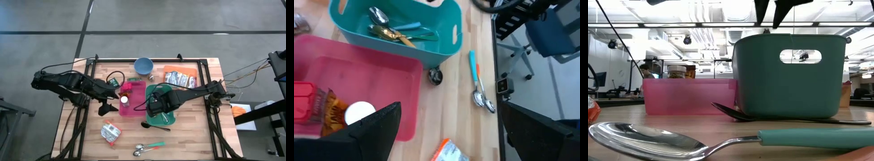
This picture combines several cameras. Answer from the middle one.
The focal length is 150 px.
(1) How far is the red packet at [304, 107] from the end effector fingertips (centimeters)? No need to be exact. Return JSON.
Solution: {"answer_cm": 25}
